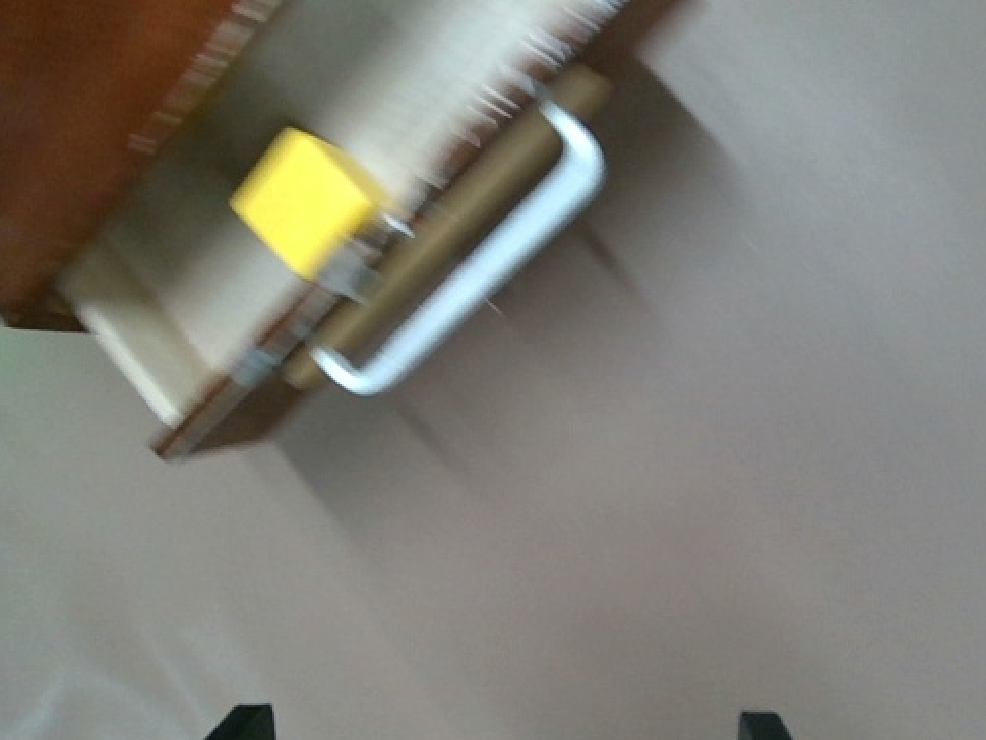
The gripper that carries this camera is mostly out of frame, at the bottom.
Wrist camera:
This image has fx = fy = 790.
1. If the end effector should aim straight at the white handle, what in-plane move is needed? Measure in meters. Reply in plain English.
Approximately 0.015 m to the right and 0.154 m up.
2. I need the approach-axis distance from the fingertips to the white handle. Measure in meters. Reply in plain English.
Roughly 0.205 m.
